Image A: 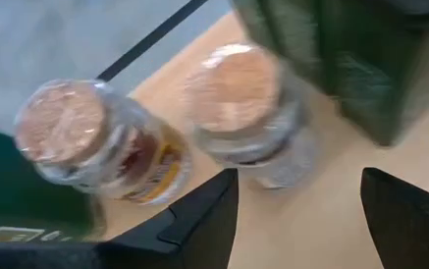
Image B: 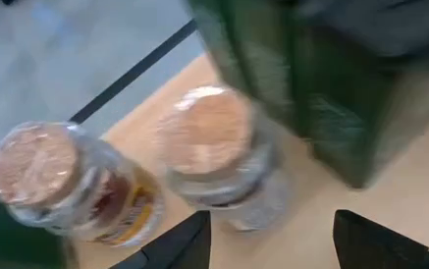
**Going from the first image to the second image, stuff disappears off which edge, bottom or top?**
bottom

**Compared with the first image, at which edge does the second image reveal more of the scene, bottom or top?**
top

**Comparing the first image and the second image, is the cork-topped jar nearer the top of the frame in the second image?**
no

